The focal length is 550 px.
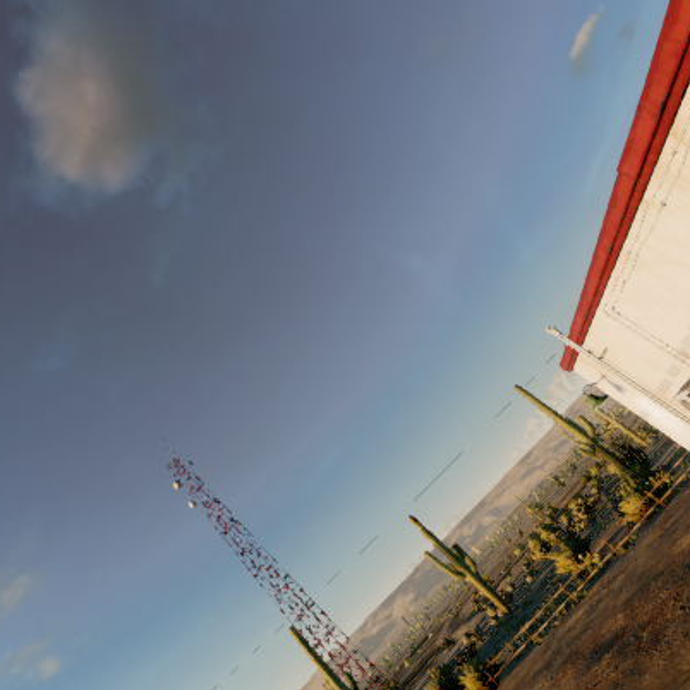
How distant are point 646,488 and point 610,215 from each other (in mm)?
21254

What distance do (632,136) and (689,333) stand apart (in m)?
3.49

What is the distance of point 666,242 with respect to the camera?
590 centimetres

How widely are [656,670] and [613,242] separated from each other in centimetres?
921

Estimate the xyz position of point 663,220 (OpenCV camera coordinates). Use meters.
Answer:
(3.05, -1.18, 5.62)

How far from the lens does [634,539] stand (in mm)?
22703

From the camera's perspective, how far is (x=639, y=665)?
11770mm

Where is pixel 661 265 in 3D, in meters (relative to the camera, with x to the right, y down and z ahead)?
(3.42, -0.84, 6.32)

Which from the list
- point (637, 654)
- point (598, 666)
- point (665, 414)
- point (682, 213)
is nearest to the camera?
point (682, 213)

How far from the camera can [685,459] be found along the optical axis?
29.9 metres

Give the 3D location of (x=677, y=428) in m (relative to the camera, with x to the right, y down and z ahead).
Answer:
(6.19, 1.62, 10.75)

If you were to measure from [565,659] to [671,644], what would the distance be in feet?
21.4

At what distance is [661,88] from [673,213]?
161cm

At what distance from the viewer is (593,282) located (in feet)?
25.2

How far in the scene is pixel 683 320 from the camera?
23.0 ft

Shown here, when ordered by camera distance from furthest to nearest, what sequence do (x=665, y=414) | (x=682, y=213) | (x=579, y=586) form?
(x=579, y=586)
(x=665, y=414)
(x=682, y=213)

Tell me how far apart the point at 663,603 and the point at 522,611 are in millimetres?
25226

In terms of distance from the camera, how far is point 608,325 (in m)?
8.83

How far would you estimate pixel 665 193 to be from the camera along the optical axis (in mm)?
5258

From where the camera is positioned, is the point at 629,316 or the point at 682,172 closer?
the point at 682,172

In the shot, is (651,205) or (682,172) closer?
(682,172)

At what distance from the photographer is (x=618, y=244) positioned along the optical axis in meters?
6.46

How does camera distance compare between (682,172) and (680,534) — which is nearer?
(682,172)
